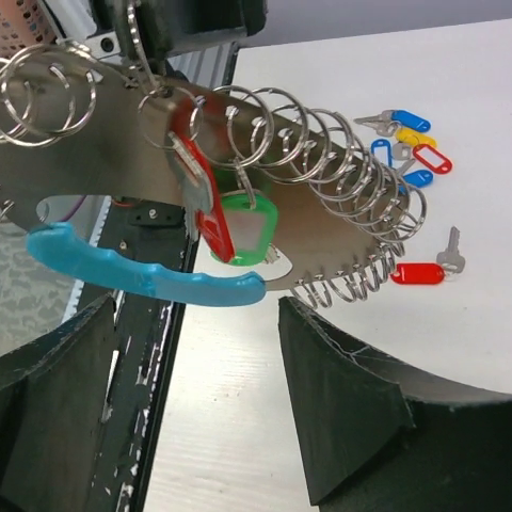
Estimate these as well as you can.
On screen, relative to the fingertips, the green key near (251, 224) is higher.
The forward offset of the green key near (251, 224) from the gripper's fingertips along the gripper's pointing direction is 1.7 centimetres.
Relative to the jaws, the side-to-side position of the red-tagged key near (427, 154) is 26.0 centimetres right.
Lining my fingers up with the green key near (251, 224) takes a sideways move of 1.8 centimetres right.
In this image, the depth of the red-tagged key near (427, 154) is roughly 47.3 centimetres.
